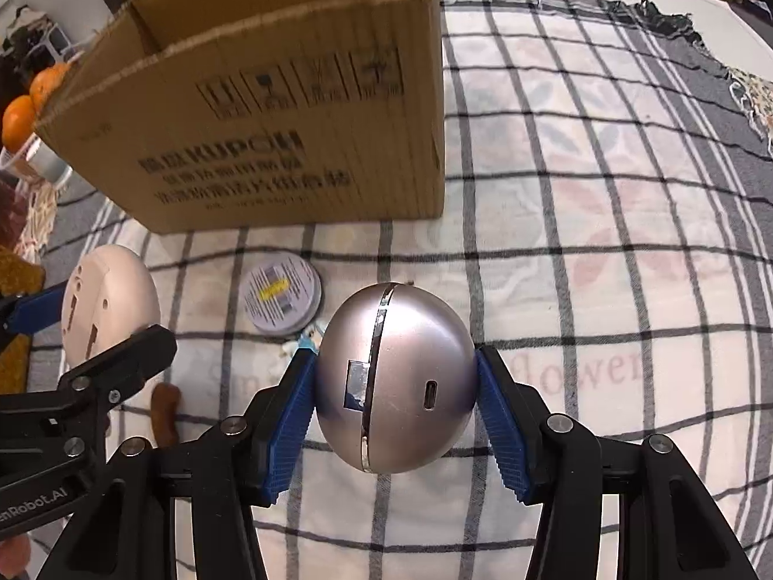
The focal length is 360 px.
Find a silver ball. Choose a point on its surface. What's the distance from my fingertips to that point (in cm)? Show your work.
Where the fingertips would meet: pixel (397, 362), depth ≈ 12.9 cm
Silver ball: pixel (395, 378), depth ≈ 9.7 cm
Ahead = object depth - fingertip depth = 9.7 - 12.9 = -3.2 cm
Right of the fingertips ≈ -0.1 cm
Down from the fingertips ≈ -0.4 cm
Total distance = √(ahead² + right² + down²) = √((-3.2)² + (-0.1)² + (-0.4)²) = 3.2 cm
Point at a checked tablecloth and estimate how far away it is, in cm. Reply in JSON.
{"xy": [594, 188], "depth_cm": 22.0}
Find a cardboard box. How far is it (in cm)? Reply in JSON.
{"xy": [272, 118], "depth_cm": 13.7}
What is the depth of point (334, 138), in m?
0.151
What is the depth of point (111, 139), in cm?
13.7
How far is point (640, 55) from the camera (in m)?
0.273
